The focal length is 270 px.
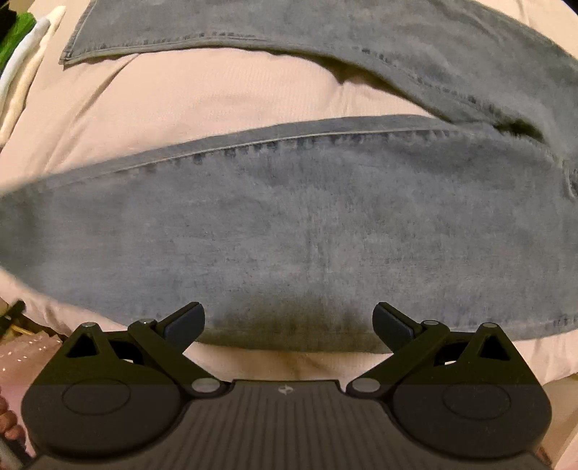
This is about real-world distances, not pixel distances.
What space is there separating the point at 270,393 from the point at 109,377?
0.042 m

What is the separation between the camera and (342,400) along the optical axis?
52 millimetres

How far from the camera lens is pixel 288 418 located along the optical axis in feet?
0.155

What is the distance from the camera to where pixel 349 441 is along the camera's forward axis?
0.040 metres

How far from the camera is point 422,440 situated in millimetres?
37

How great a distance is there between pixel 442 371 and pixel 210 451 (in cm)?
5.8

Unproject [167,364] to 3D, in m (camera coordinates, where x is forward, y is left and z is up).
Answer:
(0.064, 0.035, -0.032)

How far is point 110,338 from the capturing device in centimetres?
7.3

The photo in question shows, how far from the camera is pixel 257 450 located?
0.038m

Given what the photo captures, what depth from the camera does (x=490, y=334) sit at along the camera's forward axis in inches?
2.80

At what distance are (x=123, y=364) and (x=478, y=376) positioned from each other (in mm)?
95

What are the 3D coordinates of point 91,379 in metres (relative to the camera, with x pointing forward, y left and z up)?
(0.048, 0.051, -0.033)

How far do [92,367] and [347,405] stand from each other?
0.066m

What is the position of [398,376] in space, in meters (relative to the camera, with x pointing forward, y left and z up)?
(0.061, -0.028, -0.033)

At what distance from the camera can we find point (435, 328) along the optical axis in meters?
0.085

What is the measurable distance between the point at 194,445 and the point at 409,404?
0.045m

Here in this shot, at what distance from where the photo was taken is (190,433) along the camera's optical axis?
0.040 metres

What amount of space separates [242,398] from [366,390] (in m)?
0.029
